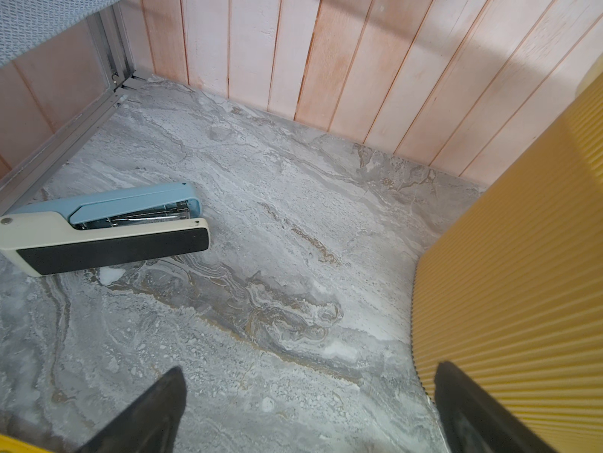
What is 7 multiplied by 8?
7 multiplied by 8 is 56.
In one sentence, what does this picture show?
It shows a gripper's view of a blue and cream stapler on a grey marbled surface, with a ridged yellow object to the right.
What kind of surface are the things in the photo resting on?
A grey marble-patterned surface
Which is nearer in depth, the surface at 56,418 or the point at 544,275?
the point at 544,275
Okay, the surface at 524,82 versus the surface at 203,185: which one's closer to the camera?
the surface at 203,185
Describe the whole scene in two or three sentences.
A light blue and cream stapler with a dark panel lies on its side on a grey marble-patterned surface. A ridged yellow object stands on the right, and pale pinkish wood-look planks run along the back. Two blurry dark gripper fingers show at the bottom edge.
